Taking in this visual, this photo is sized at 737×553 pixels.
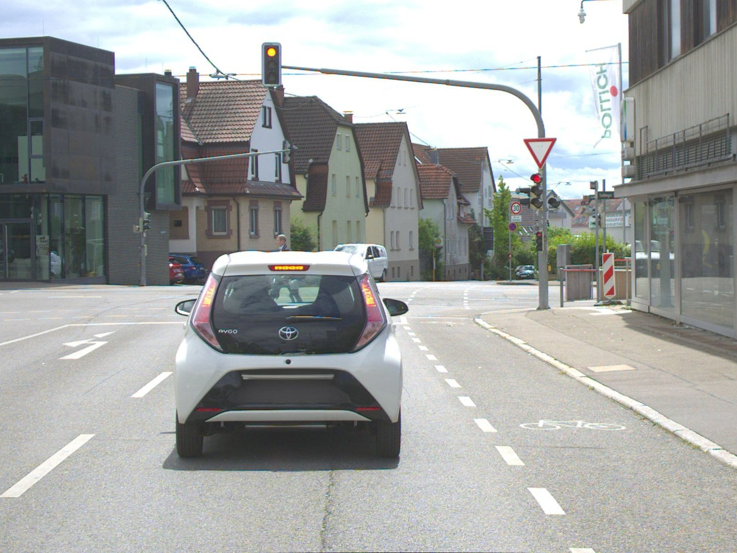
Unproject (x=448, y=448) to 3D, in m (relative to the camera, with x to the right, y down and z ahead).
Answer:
(0.61, 1.31, 12.10)

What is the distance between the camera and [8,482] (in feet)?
33.9

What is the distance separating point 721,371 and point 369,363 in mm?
8736

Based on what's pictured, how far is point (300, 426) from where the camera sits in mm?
10573

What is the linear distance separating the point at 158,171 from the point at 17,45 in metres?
11.1

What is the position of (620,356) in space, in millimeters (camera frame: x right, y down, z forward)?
(3461, 1089, 21595)

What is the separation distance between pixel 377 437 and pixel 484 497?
4.24ft

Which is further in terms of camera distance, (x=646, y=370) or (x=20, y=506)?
(x=646, y=370)

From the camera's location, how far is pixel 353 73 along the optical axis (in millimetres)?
36740

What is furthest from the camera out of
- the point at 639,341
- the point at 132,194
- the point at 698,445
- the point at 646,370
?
the point at 132,194

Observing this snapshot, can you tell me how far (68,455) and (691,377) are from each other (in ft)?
28.4

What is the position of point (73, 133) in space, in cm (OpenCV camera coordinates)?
(-1184, -569, 6343)

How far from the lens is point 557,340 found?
25719 millimetres

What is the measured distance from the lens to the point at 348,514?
9.08 metres

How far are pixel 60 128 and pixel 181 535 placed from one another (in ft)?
185

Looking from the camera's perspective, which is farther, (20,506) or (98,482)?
(98,482)

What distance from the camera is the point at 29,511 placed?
9.13m

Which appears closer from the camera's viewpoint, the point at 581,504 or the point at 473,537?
the point at 473,537

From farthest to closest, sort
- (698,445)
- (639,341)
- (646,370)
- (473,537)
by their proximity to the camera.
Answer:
(639,341) → (646,370) → (698,445) → (473,537)

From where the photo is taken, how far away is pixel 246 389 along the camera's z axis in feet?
34.7

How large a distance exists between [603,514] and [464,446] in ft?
9.85

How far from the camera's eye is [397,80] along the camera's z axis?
3680 cm

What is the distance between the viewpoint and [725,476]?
10.8 meters
